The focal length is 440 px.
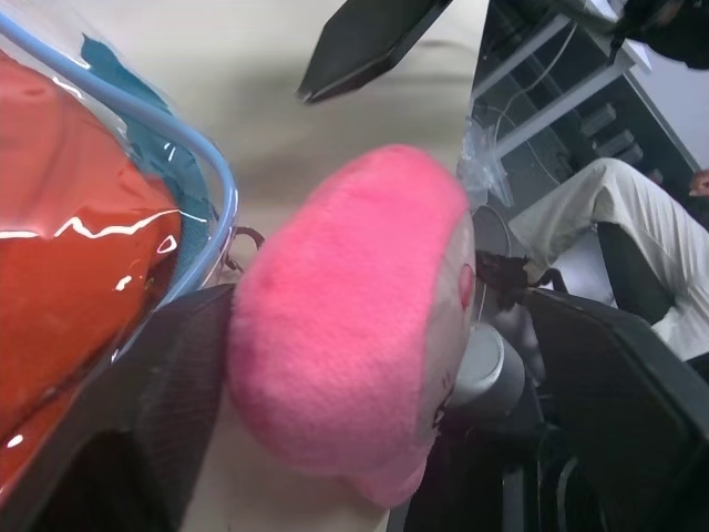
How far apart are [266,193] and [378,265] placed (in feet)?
0.244

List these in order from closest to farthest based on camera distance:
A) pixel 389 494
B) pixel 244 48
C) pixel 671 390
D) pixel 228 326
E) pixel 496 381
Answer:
1. pixel 671 390
2. pixel 228 326
3. pixel 389 494
4. pixel 244 48
5. pixel 496 381

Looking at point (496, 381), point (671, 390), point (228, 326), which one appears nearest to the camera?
point (671, 390)

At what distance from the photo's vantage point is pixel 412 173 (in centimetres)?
10.7

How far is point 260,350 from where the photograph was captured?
0.260 ft

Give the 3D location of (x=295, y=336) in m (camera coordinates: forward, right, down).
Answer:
(0.078, -0.010, 0.013)

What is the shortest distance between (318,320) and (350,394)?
1.4 centimetres

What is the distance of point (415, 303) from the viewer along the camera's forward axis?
83 millimetres

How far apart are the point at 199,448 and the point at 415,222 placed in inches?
2.39

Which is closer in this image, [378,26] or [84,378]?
[84,378]

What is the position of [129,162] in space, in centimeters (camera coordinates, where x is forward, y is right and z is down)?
(11.8, -6.1, -2.9)

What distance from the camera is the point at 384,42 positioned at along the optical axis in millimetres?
139

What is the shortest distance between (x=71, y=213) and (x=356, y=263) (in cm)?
7.2

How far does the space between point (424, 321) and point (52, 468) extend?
61 millimetres

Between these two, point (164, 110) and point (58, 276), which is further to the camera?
point (164, 110)

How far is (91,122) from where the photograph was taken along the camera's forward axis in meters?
0.116

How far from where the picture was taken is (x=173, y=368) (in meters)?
0.066

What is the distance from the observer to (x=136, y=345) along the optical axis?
0.223ft

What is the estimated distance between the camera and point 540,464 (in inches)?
10.92

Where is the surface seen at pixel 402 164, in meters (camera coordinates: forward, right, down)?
(0.109, 0.012, -0.026)

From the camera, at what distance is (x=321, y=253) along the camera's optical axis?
0.084m

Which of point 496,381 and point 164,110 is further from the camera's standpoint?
point 496,381

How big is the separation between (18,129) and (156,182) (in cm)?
3.3
